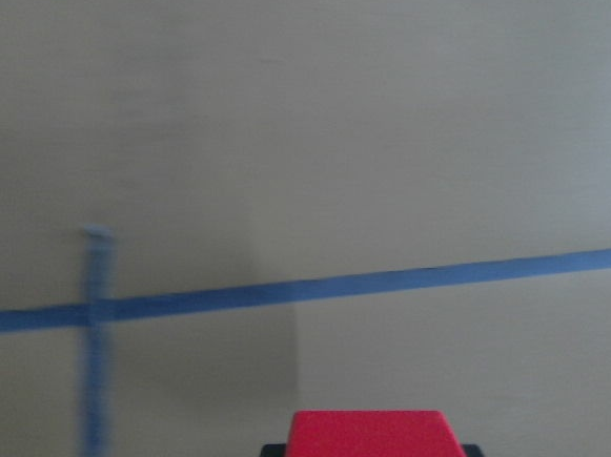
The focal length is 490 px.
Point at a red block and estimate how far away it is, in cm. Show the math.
Pixel: (319, 433)
Opposite edges: (290, 433), (453, 433)
Span in pixels = 453 - 290 = 163 px
Physical span ≈ 4.8 cm
Distance = focal length · physical span / span in pixels = 490 · 4.8 / 163 = 14.4 cm
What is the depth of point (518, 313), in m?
0.24
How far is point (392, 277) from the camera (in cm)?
23.6
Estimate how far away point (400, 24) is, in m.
0.25
